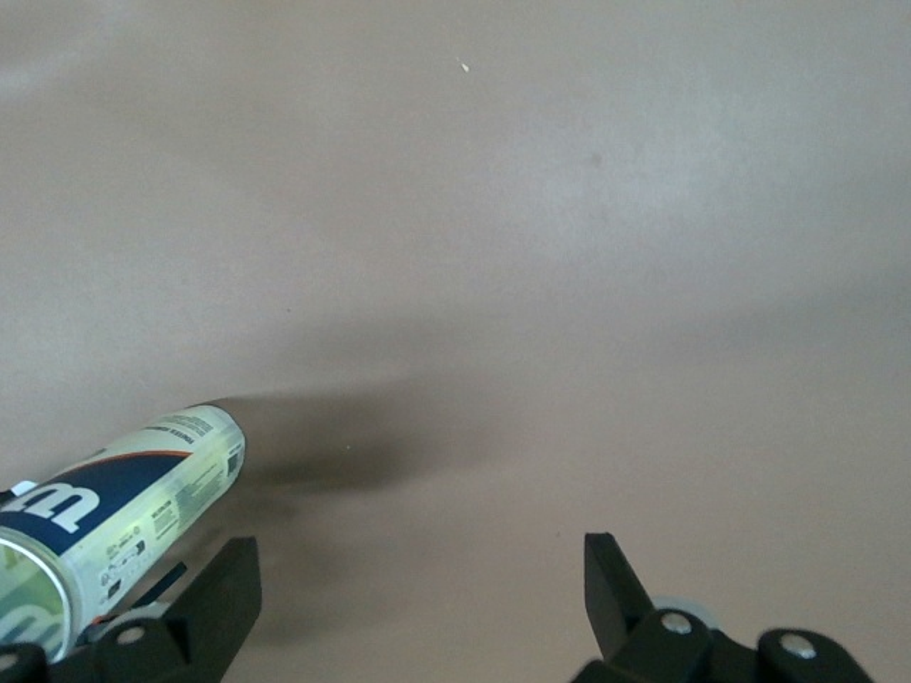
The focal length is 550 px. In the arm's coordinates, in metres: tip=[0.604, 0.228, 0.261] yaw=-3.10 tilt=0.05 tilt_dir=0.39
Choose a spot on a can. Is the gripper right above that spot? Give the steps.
Can: at (83, 534)
Spot straight below the gripper: (458, 375)
Offset right in the picture ≈ -0.167 m
Offset up in the picture ≈ -0.038 m
Picture right, in the arm's axes = (cos(yaw), sin(yaw)) = (cos(-3.10), sin(-3.10)) = (-0.999, -0.042)
Picture up, in the arm's axes = (-sin(yaw), cos(yaw)) = (0.042, -0.999)
Move = offset right × picture right + offset up × picture up = -0.167 × (-0.999, -0.042) + (-0.038) × (0.042, -0.999) = (0.165, 0.045) m
New position = tip + move = (0.604, 0.228) + (0.165, 0.045) = (0.769, 0.273) m
Length of the move = √(0.165² + 0.045²) = 0.171 m
Lined up (within 0.02 m)? 0.171 ≥ 0.02, so no
